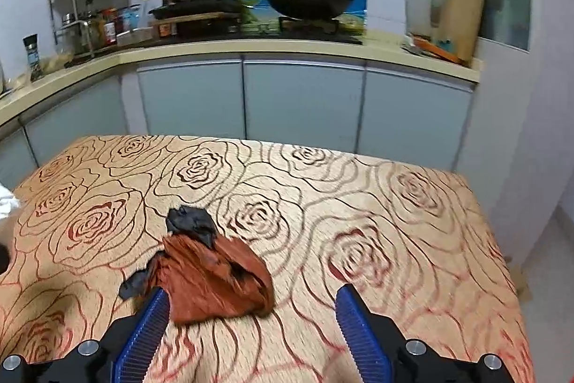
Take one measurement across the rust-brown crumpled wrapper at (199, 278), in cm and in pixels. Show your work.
Real size ≈ 8.5 cm
Edge pixels: (158, 251), (258, 316)
Size in the image = √((258 - 158)² + (316 - 251)²) = 119 px
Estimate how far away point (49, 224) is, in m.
0.273
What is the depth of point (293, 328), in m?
0.179
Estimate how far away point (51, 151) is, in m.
0.612
